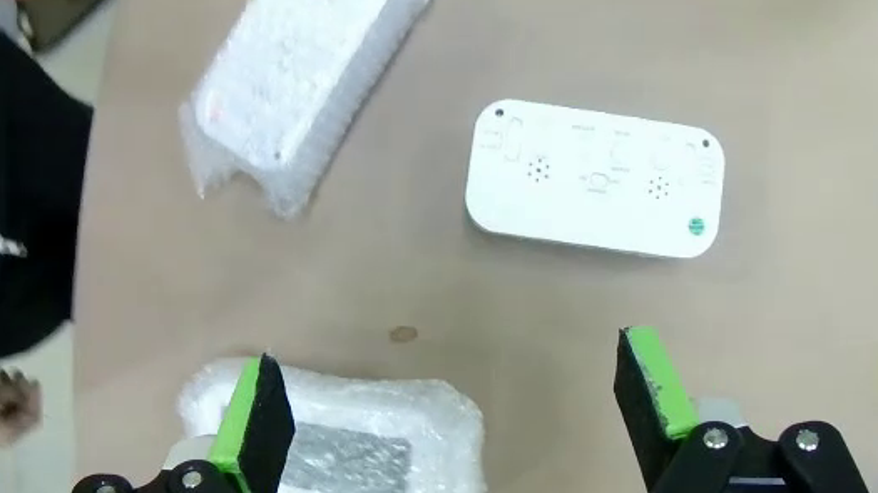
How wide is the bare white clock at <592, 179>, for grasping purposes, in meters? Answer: 0.069 meters
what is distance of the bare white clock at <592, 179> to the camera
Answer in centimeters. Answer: 30.2 centimeters
